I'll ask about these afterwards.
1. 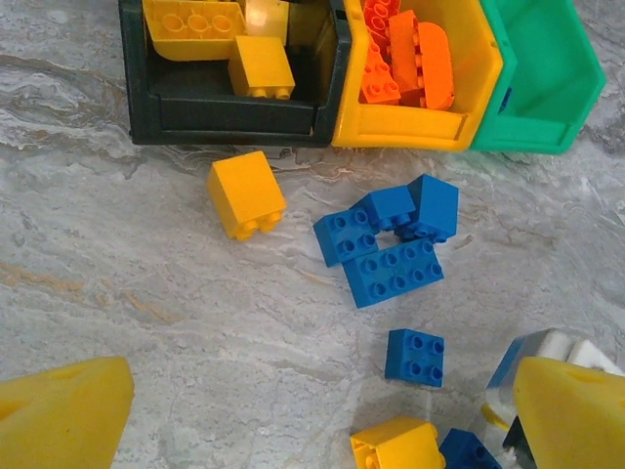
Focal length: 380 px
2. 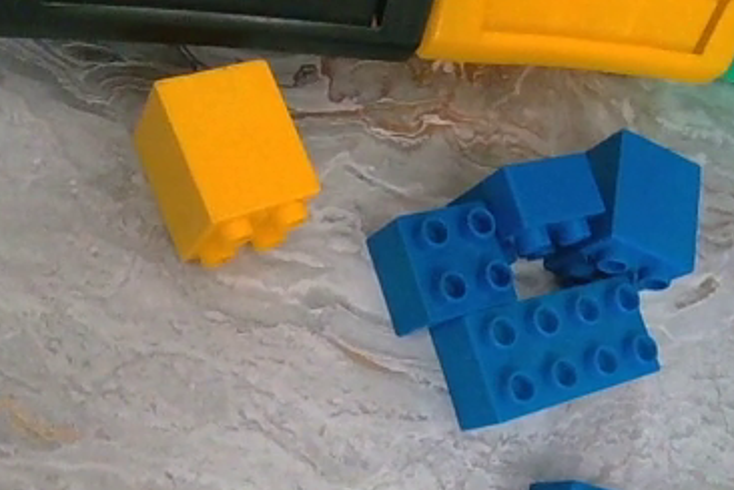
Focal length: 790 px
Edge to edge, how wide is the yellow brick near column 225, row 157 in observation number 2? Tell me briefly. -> 1.7 inches or so.
